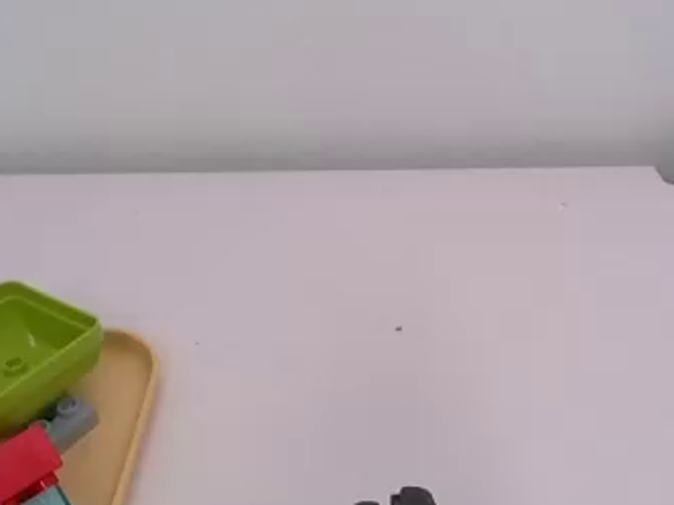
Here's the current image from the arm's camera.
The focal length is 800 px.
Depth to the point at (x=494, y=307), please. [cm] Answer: Its depth is about 42.9 centimetres.
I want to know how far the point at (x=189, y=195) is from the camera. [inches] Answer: Roughly 21.4 inches from the viewpoint.
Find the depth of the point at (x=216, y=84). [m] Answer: 0.559 metres or so.
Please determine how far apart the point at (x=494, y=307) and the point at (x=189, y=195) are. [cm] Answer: Just about 22.7 centimetres.
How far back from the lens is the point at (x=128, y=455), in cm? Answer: 33.2 centimetres or so.
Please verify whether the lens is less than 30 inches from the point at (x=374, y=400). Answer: yep
